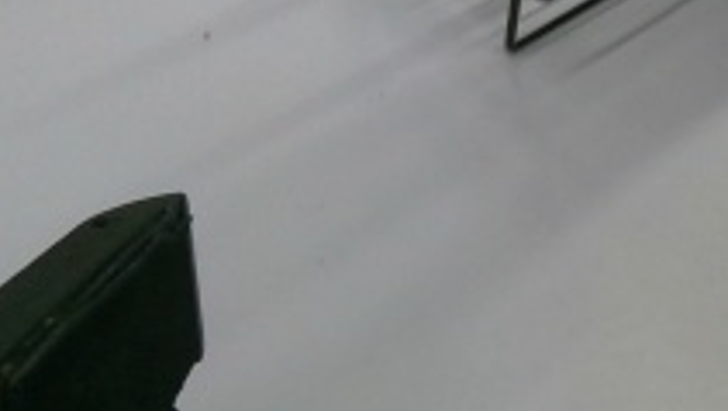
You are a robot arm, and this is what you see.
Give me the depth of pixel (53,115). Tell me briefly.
296 millimetres, roughly.
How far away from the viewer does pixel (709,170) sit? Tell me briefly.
Depth: 269 millimetres.
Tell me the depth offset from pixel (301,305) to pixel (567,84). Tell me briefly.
About 58 millimetres further away.
